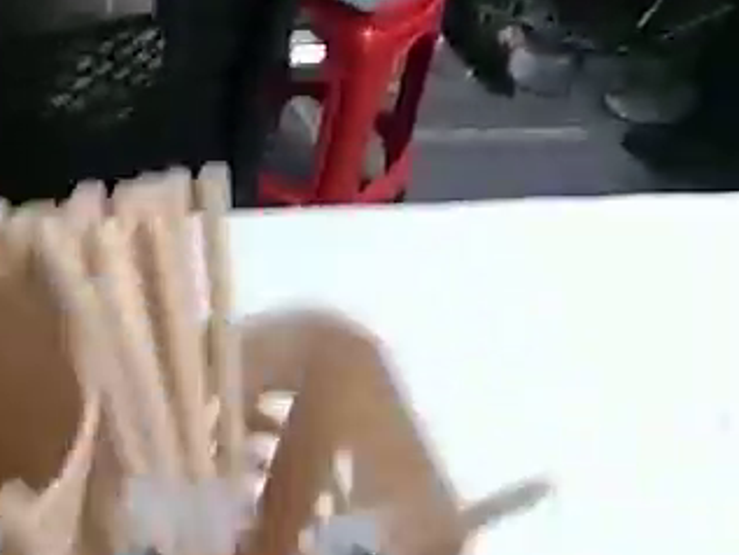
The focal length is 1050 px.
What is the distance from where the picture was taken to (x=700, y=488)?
440 millimetres

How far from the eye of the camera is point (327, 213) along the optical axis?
517 mm

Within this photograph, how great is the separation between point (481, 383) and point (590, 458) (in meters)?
0.05

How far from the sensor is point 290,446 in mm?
271

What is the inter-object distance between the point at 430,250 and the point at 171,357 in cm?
30.4

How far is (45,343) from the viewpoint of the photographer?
0.660ft

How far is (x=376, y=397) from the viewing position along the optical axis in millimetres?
243

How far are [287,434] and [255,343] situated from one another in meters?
0.03

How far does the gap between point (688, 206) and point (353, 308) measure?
0.709 ft

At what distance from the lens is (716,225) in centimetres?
58.2

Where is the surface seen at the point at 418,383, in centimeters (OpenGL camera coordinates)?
(2.0, -4.4, -44.5)

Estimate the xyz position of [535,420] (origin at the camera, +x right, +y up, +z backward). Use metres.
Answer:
(0.068, -0.060, -0.446)

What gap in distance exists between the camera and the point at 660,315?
517mm

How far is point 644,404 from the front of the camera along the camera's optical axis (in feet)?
1.54

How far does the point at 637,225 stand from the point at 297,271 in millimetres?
190

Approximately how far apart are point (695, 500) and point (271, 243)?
21.0 cm

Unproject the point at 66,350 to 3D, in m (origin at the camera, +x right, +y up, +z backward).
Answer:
(-0.058, -0.014, -0.198)

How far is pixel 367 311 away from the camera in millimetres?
472
